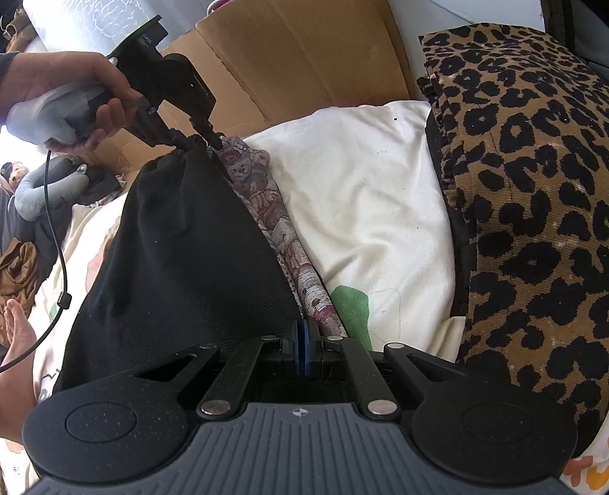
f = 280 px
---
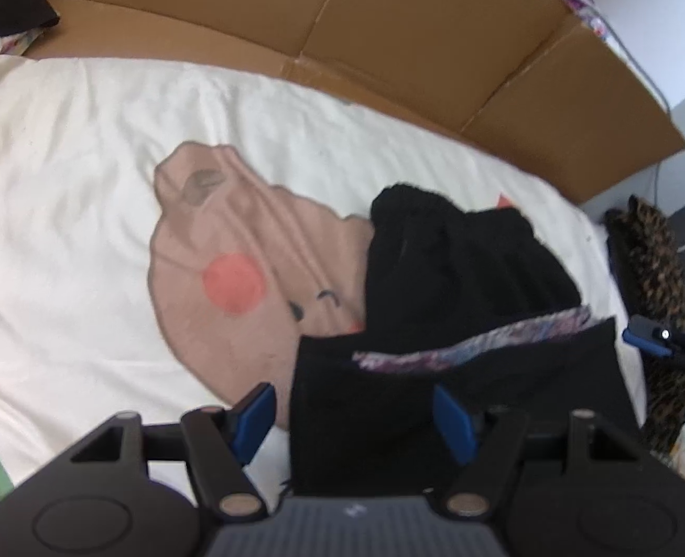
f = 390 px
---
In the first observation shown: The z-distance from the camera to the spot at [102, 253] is 39.0 cm.
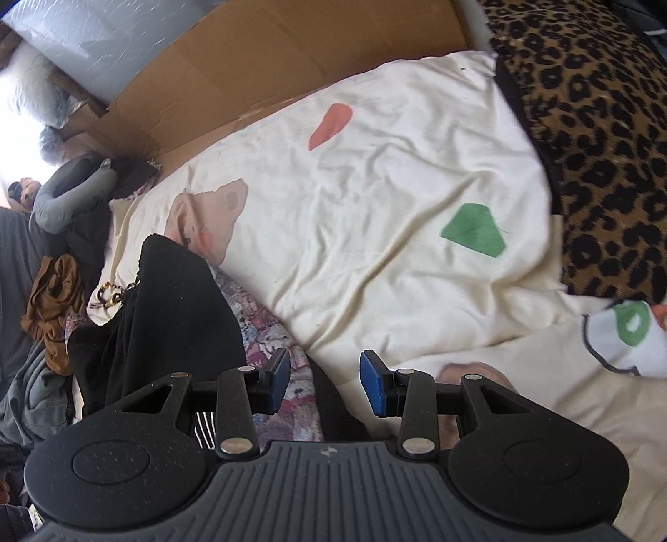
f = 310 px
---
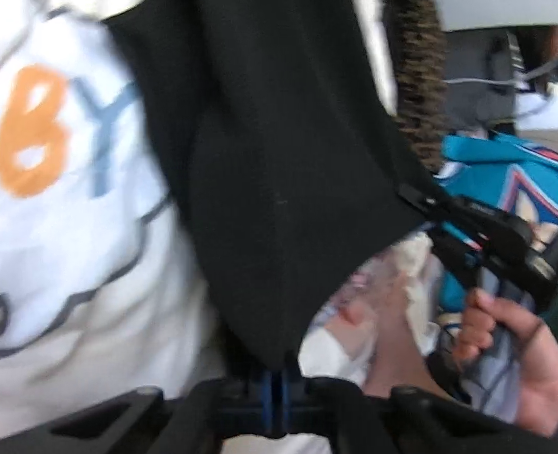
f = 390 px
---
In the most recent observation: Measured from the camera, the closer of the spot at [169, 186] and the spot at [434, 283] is the spot at [169, 186].
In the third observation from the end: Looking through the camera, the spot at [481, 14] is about 26.9 cm away.
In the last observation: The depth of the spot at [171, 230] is 13.3 cm.
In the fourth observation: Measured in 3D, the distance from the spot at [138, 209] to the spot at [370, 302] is 31.7 cm.
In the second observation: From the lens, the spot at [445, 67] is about 32.3 cm away.
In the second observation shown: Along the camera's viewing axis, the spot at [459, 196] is 31.4 cm out.
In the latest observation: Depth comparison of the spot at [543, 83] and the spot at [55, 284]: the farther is the spot at [543, 83].
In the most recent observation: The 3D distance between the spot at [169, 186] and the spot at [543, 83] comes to 105.9 cm.
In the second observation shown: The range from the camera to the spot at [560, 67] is 28.0 cm.
